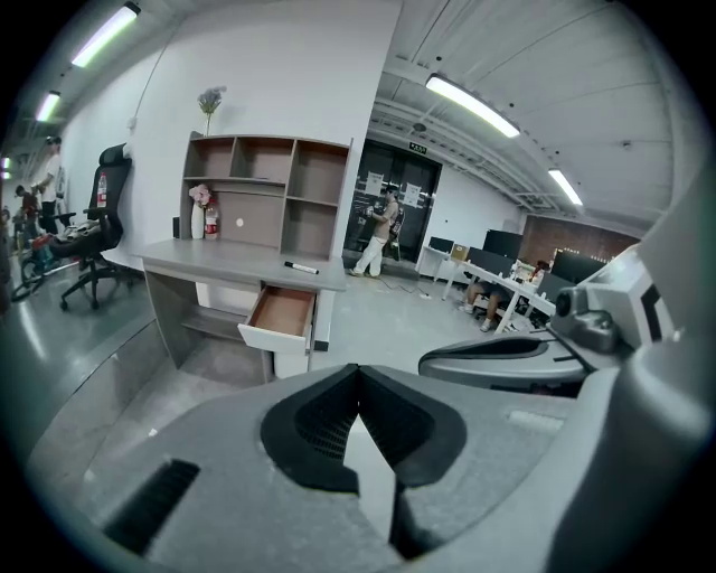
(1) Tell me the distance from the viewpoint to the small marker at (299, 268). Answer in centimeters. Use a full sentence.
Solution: Looking through the camera, the small marker at (299, 268) is about 62 centimetres away.
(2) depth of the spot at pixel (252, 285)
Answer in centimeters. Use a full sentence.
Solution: From where the picture was taken, the spot at pixel (252, 285) is about 54 centimetres away.
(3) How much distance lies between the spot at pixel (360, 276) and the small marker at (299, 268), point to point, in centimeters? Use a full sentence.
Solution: The distance of the spot at pixel (360, 276) from the small marker at (299, 268) is about 234 centimetres.
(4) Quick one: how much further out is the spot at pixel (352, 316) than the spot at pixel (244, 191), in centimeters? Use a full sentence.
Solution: Seen from the camera, the spot at pixel (352, 316) lies further off than the spot at pixel (244, 191) by about 99 centimetres.
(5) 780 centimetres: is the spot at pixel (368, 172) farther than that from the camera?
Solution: no
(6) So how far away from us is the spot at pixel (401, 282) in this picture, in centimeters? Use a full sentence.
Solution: The spot at pixel (401, 282) has a depth from the camera of 315 centimetres.
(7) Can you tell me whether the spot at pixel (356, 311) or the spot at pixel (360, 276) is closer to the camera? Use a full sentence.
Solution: In this photo, of the spot at pixel (356, 311) and the spot at pixel (360, 276), the one closer to the camera is the spot at pixel (356, 311).
